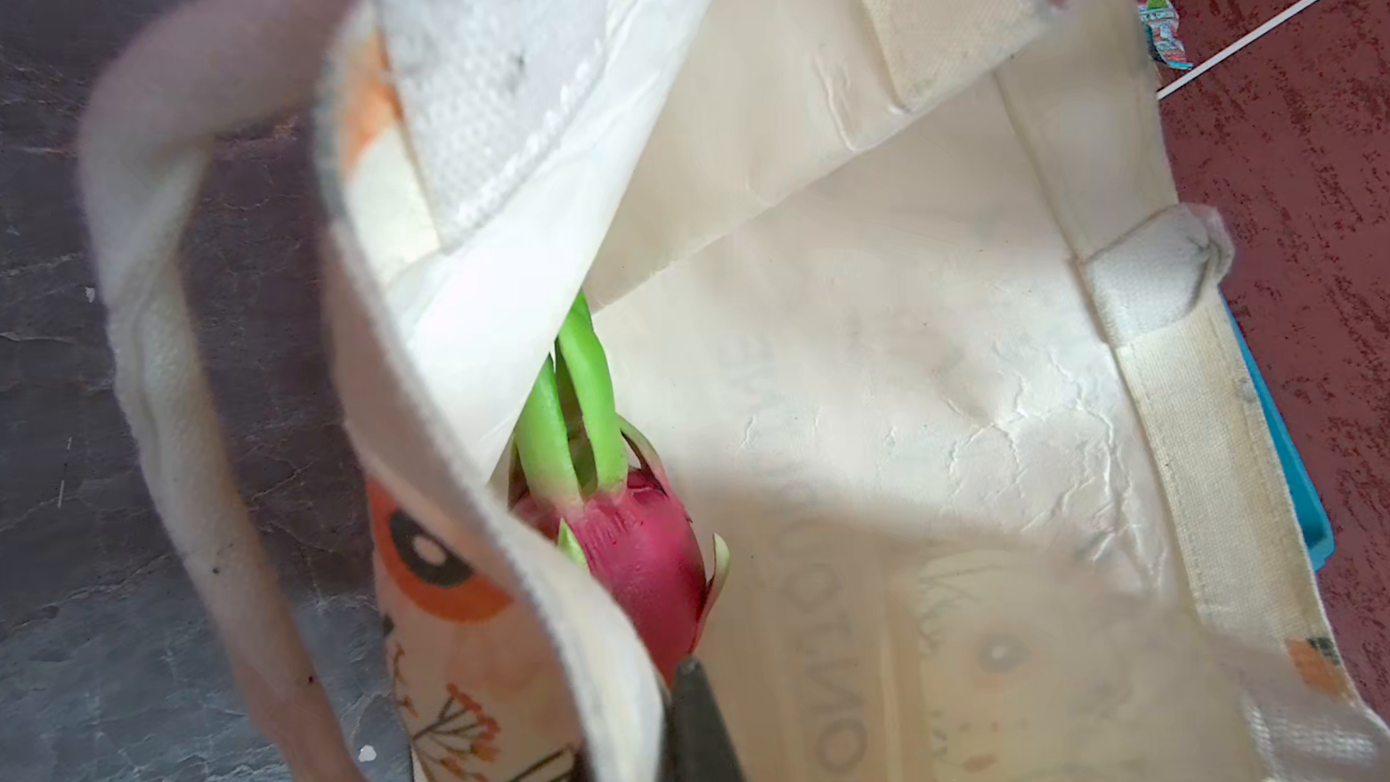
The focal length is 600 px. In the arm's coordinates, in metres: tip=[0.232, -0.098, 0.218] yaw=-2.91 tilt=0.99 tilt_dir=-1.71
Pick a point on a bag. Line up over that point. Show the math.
Bag: pixel (896, 342)
Where the gripper would land: (414, 665)
Offset right in the picture ~ 0.152 m
Offset up in the picture ~ 0.115 m
Picture right, in the arm's axes = (cos(yaw), sin(yaw)) = (cos(-2.91), sin(-2.91)) = (-0.973, -0.230)
Picture up, in the arm's axes = (-sin(yaw), cos(yaw)) = (0.230, -0.973)
Move = offset right * picture right + offset up * picture up = 0.152 * (-0.973, -0.230) + 0.115 * (0.230, -0.973) = (-0.121, -0.147) m
Target = tip + move = (0.232, -0.098) + (-0.121, -0.147) = (0.111, -0.245) m
Distance to move = sqrt((-0.121)**2 + (-0.147)**2) = 0.190 m
Lined up already (within 0.02 m)? 0.190 >= 0.02, so no
